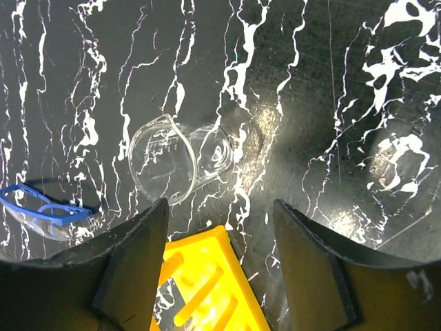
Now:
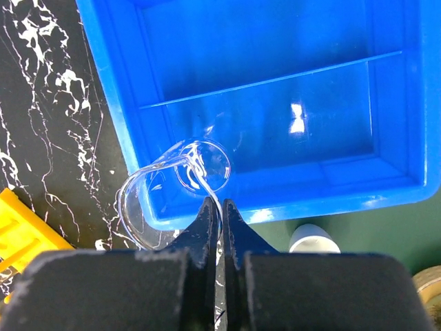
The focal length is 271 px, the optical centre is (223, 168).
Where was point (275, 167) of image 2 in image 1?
out of view
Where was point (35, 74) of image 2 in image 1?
[354, 121]
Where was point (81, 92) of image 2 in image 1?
[414, 172]
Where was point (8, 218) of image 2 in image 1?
[214, 264]
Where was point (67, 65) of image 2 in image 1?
[417, 130]
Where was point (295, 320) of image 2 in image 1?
on the gripper
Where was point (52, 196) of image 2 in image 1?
[275, 260]
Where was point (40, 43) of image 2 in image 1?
[391, 87]
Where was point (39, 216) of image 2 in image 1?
[244, 271]
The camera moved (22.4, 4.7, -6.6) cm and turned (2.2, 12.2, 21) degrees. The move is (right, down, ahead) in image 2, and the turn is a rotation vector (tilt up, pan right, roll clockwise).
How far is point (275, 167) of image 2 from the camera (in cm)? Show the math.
In image 1: out of view, so can't triangulate
Depth by eye ≈ 25.8 cm
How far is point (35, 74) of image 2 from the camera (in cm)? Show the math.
In image 1: (354, 121)
Lens distortion: small
Without the rotation = (354, 121) rotated by (-2.2, -12.2, -21) degrees = (268, 104)
Disparity in x = 268 - 35 = 233 px
Pixels from centre = 268 - 223 = 45 px
Depth = (focal length * move right - pixels from centre * move ahead) / disparity = (271 * 22.4 - 45 * (-6.6)) / 233 = (6070.4 - (-297)) / 233 = 6367.4 / 233 = 27.3 cm
